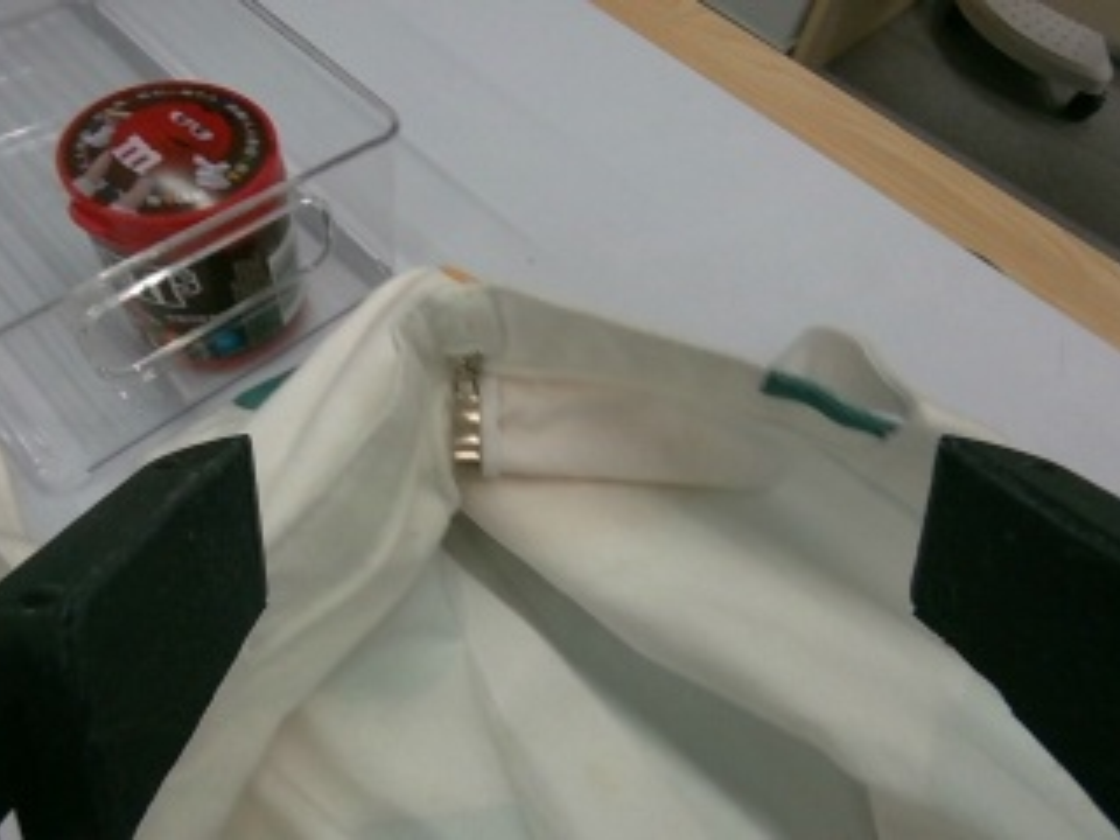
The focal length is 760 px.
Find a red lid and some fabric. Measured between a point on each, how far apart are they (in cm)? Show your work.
Red lid: pixel (166, 152), depth: about 22.9 cm
Fabric: pixel (505, 673), depth: about 23.1 cm
Difference across the image: about 18.9 cm
Depth difference = 23.1 - 22.9 = 0.2 cm
Straight-line distance = sqrt(difference across the image^2 + depth difference^2) = sqrt(18.9^2 + 0.2^2) = 18.9 cm
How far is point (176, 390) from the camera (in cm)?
27.3
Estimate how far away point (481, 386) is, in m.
0.21
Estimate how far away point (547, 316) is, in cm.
19.6
